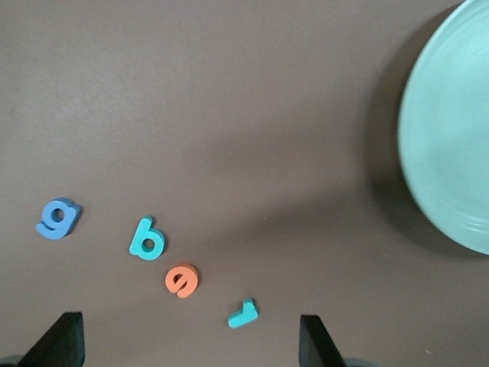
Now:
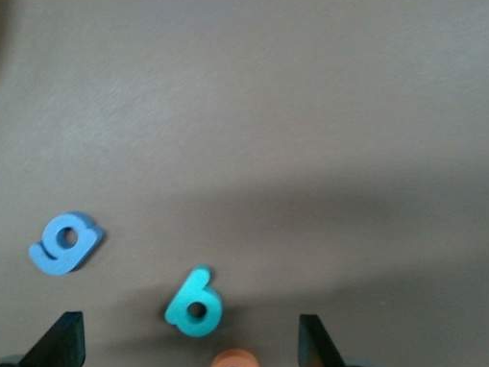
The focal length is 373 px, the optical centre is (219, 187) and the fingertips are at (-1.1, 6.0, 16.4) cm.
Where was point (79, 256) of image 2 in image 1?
[67, 225]
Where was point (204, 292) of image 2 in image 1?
[150, 232]
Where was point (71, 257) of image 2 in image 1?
[63, 227]
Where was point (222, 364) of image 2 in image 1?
[172, 272]
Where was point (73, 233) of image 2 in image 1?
[61, 212]
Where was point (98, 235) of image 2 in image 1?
[77, 210]
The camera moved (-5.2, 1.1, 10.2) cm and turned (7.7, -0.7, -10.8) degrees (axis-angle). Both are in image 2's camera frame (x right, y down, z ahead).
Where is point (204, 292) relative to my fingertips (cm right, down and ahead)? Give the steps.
Same point in image 1: (150, 232)
Lens distortion: small
With the camera's turn undone = (150, 232) rotated by (-7.7, 0.7, 10.8) degrees = (141, 270)
Disparity in x = 141 - 204 = -63 px
Pixels from centre = 141 - 219 = -78 px
Depth = (focal length * move right - pixels from centre * move ahead) / disparity = (373 * (-5.2) - (-78) * 10.2) / (-63) = (-1939.6 - (-795.6)) / (-63) = -1144 / (-63) = 18.2 cm
Right of the camera = (x - centre x) * depth / focal length = (204 - 219) * 18.2 / 373 = -0.7 cm
Down from the camera = (y - centre y) * depth / focal length = (292 - 187) * 18.2 / 373 = 5.1 cm
From the fingertips = (right, down, depth) - fingertips = (-0.7, 5.1, 18.2) - (-1.1, 6.0, 16.4) = (0.4, -0.9, 1.8) cm
Is that point where the fingertips would close? no
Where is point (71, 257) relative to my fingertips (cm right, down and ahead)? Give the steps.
Same point in image 1: (63, 227)
Lens distortion: small
With the camera's turn undone = (63, 227) rotated by (-7.7, 0.7, 10.8) degrees = (56, 248)
Disparity in x = 56 - 71 = -15 px
Pixels from centre = 56 - 219 = -163 px
Depth = (focal length * move right - pixels from centre * move ahead) / disparity = (373 * (-5.2) - (-163) * 10.2) / (-15) = (-1939.6 - (-1662.6)) / (-15) = -277 / (-15) = 18.5 cm
Right of the camera = (x - centre x) * depth / focal length = (71 - 219) * 18.5 / 373 = -7.3 cm
Down from the camera = (y - centre y) * depth / focal length = (257 - 187) * 18.5 / 373 = 3.5 cm
From the fingertips = (right, down, depth) - fingertips = (-7.3, 3.5, 18.5) - (-1.1, 6.0, 16.4) = (-6.2, -2.5, 2.1) cm
Is that point where the fingertips would close? no
